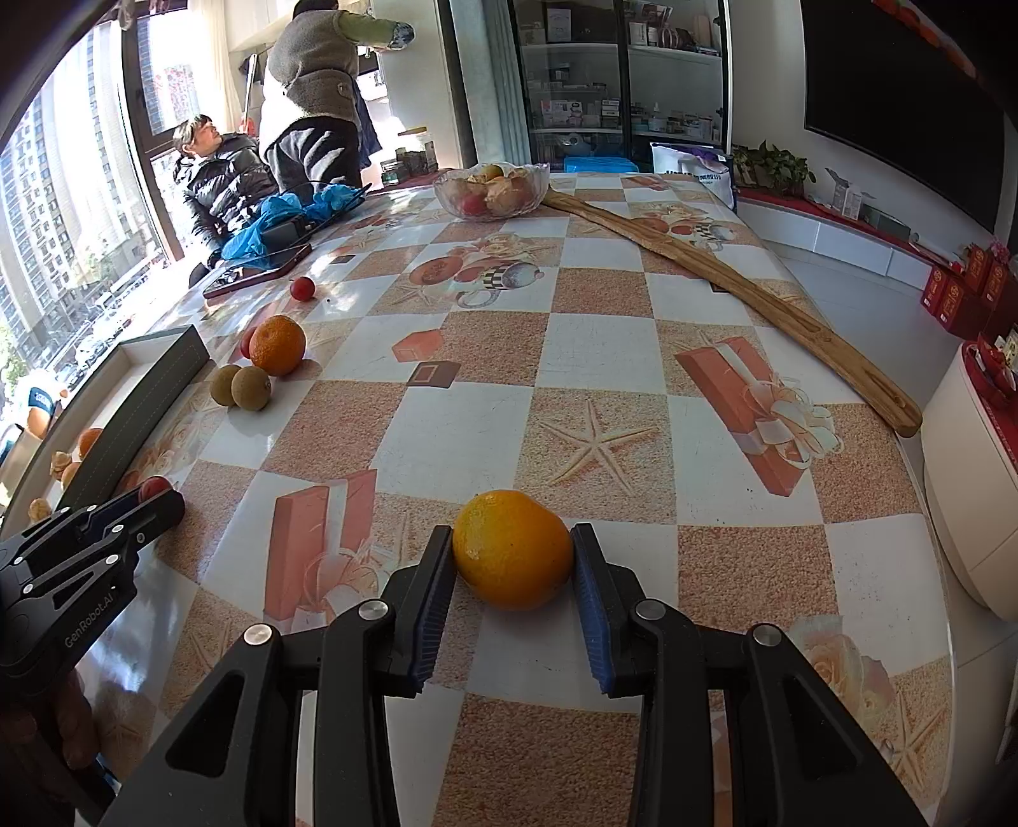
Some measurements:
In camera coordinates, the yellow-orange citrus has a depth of 10.0 cm.
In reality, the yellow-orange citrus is 3.3 cm wide.
